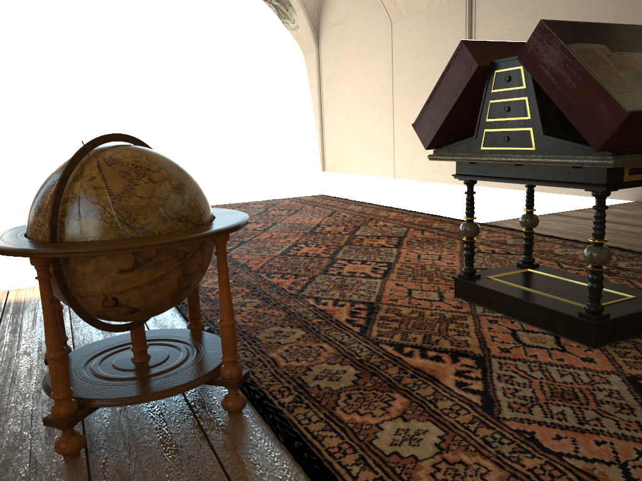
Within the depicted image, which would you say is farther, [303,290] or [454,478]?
[303,290]

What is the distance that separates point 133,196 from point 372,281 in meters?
3.02

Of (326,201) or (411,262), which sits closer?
(411,262)

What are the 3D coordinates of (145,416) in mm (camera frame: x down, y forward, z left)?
(857, 2879, 911)

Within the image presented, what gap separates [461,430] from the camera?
2558 millimetres

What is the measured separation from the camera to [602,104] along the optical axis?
2893 mm

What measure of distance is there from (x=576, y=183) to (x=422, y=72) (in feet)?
38.0

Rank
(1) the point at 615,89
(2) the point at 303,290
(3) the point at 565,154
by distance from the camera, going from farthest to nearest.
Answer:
(2) the point at 303,290 > (3) the point at 565,154 > (1) the point at 615,89

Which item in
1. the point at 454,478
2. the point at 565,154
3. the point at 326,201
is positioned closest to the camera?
the point at 454,478

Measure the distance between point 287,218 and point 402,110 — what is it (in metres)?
7.35

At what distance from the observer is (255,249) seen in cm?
682

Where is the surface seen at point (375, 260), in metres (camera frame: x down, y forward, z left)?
(0.09, 5.99, -0.58)

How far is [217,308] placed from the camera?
455 cm

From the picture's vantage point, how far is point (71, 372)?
2879 mm

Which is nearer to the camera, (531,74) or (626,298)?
(531,74)

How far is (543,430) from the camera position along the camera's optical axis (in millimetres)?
2527

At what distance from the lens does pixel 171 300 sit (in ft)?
8.99

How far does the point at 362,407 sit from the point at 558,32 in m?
2.34

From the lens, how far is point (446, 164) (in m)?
13.7

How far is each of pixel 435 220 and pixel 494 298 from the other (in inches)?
170

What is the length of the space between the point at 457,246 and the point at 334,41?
13640 millimetres

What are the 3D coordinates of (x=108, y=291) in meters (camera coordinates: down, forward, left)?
(0.18, 2.52, 0.96)

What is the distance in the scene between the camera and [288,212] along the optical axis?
392 inches
